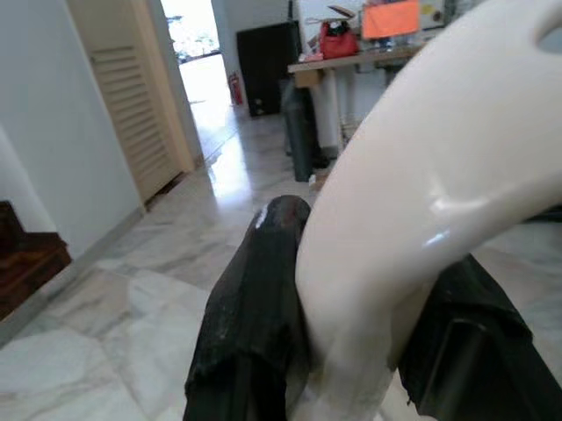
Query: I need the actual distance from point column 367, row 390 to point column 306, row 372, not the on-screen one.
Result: About 2 centimetres
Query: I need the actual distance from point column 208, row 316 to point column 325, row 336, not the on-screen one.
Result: About 2 centimetres
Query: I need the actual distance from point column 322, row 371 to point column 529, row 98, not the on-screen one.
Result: About 6 centimetres
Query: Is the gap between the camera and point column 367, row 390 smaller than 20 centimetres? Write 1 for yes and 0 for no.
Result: 1
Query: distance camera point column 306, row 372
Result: About 6 centimetres
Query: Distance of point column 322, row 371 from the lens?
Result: About 6 centimetres
